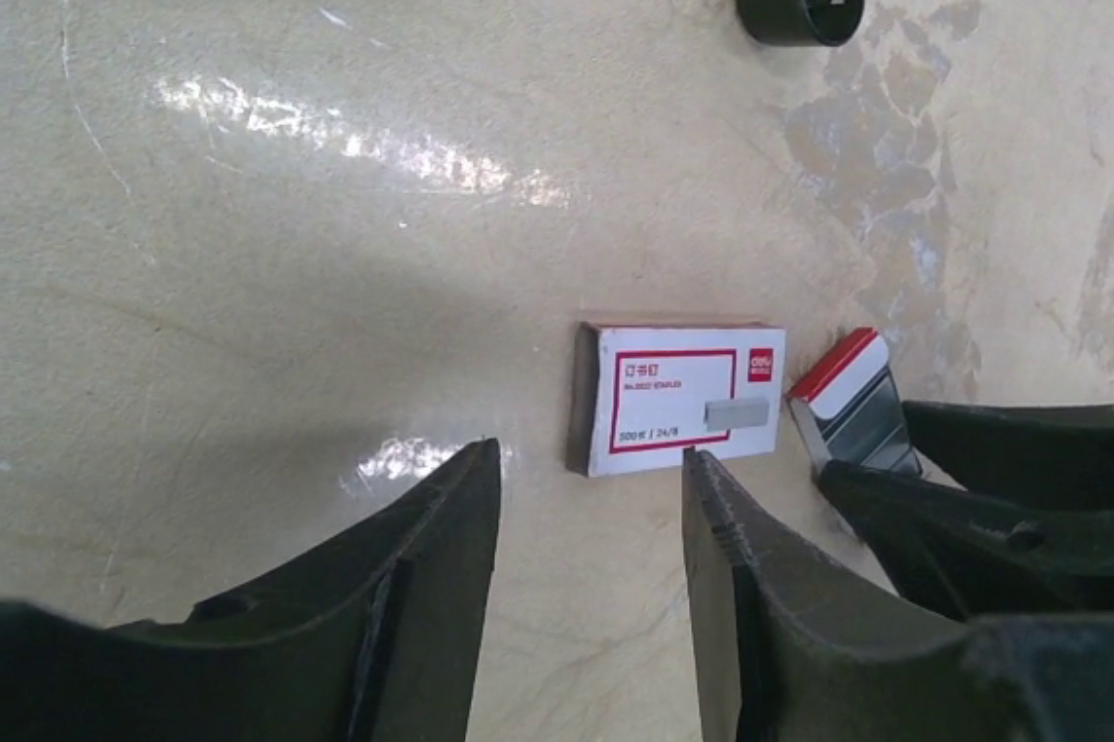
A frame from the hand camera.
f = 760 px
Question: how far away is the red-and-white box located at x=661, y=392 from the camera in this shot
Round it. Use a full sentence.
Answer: From the lens, the red-and-white box located at x=661, y=392 is about 20 centimeters away.

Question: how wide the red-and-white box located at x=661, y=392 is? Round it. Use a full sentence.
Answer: Width-wise, the red-and-white box located at x=661, y=392 comes in at 4 centimeters.

